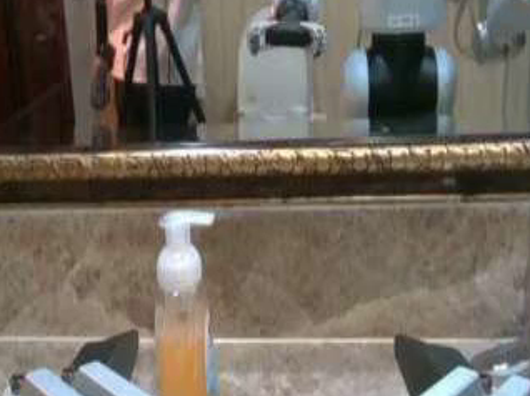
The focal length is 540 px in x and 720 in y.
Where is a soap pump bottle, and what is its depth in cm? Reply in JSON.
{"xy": [187, 378], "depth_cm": 46.8}
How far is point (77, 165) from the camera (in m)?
0.56
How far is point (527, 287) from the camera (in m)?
0.54
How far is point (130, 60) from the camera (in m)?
1.63
